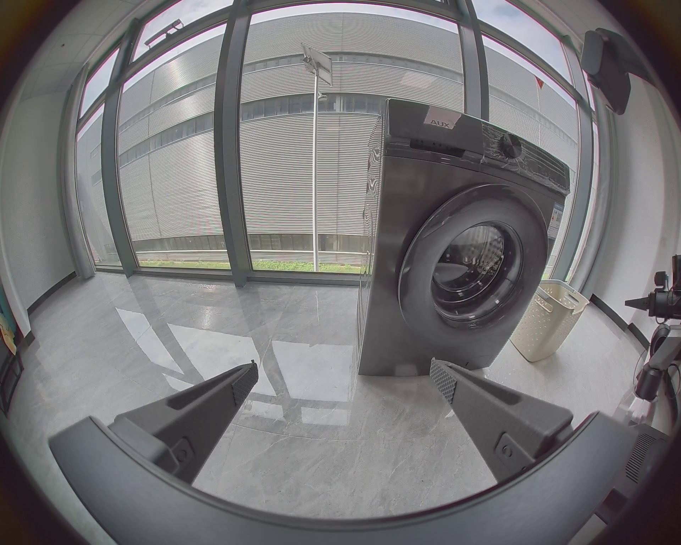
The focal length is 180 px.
How much is the distance from the washing machine at pixel (461, 249) to the spot at pixel (220, 249)? Report lengths in mm. A rough figure will do.
1480
The spot at pixel (273, 172) farther than the washing machine at pixel (461, 249) by? Report lengths in mm. A rough figure will do.
605
Depth to the spot at pixel (261, 264), please. Report lengths in mm. A rough figure will do.
1311
What distance is there between the spot at pixel (335, 292) and the spot at pixel (234, 201)? Report lengths in mm. A rough figure will do.
868
distance camera the spot at pixel (220, 249)
Report lengths in mm. A rough figure will do.
1244
Give me the depth of the spot at pixel (248, 237). Report lengths in mm. A rough figure will do.
1216
depth from camera for the spot at pixel (497, 174)
Report lengths in mm. A rough figure will do.
304
What distance is the spot at pixel (335, 292) from the camera at? Report lengths in mm. A rough figure will do.
1195
